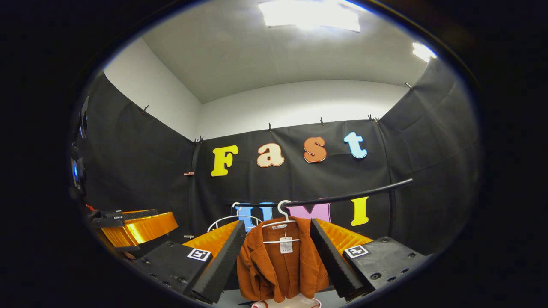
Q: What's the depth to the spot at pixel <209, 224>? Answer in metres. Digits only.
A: 0.95
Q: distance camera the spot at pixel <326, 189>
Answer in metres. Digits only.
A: 0.96
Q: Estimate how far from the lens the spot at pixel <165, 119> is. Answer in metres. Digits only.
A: 1.43
